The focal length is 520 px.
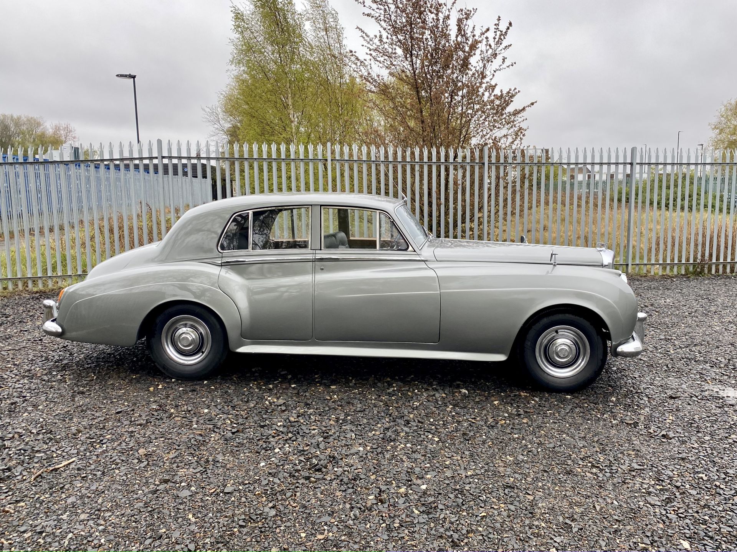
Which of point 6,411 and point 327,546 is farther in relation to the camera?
point 6,411

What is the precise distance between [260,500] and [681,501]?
2.27 meters

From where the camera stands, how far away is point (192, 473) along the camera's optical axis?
3.08 m

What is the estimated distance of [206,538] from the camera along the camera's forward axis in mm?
2486

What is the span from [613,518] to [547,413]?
128 centimetres

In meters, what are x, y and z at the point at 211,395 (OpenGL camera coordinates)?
(-1.30, -0.99, -4.27)

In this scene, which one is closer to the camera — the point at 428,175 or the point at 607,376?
the point at 607,376

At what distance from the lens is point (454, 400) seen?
13.7 feet

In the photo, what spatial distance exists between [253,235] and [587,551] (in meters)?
3.34

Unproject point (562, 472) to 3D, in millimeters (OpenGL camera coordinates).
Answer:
(1163, -1179, -3100)

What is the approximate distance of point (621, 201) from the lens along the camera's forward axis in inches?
415

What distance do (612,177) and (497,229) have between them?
107 inches

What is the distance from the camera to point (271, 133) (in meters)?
22.7

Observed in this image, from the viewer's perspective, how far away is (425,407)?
405 centimetres

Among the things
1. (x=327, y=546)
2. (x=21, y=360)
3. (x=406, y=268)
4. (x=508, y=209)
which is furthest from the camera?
(x=508, y=209)

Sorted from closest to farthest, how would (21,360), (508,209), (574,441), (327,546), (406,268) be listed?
(327,546) → (574,441) → (406,268) → (21,360) → (508,209)

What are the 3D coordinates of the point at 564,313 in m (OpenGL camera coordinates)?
(1.56, -0.30, -4.13)

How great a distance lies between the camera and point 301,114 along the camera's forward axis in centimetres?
2253

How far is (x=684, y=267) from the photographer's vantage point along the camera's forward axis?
1064cm

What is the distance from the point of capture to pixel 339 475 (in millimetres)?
3068

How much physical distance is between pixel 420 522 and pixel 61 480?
2.09 metres

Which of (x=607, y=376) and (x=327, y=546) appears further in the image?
(x=607, y=376)

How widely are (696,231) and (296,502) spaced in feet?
36.1
